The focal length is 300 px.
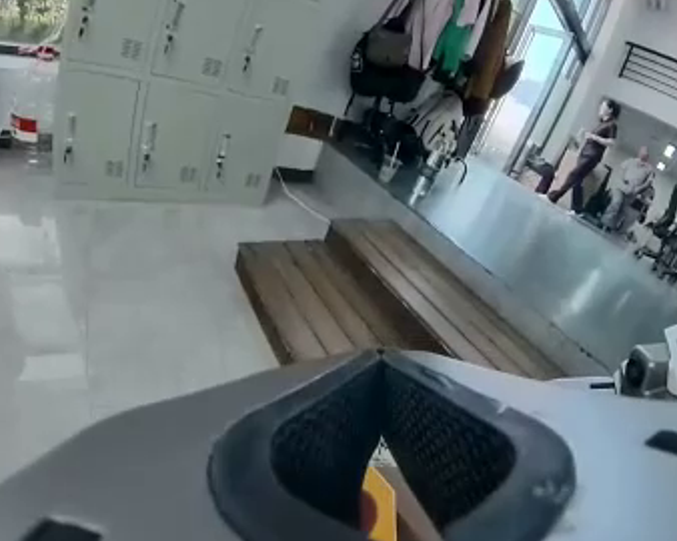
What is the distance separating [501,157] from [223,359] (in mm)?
4993

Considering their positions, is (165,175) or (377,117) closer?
(165,175)

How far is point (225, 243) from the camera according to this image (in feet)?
3.817

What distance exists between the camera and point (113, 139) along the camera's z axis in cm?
92.8

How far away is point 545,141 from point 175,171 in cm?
591.8

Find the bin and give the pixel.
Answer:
[373, 509]

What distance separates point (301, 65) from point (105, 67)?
29.71 inches

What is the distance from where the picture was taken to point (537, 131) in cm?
416.6

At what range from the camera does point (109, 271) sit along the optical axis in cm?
84.7

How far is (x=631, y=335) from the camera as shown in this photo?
980 millimetres

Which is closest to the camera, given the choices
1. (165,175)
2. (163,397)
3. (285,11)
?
(163,397)

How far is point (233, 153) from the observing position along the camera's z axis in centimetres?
122.2

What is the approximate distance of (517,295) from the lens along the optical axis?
3.150 feet

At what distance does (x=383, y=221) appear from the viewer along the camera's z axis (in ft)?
4.347

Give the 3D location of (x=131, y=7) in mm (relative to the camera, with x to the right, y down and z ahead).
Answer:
(-711, -798, 656)

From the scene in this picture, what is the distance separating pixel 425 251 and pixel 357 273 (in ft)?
1.155

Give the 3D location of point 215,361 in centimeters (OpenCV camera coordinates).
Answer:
(-31.9, 24.2, 78.0)

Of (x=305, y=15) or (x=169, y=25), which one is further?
(x=305, y=15)
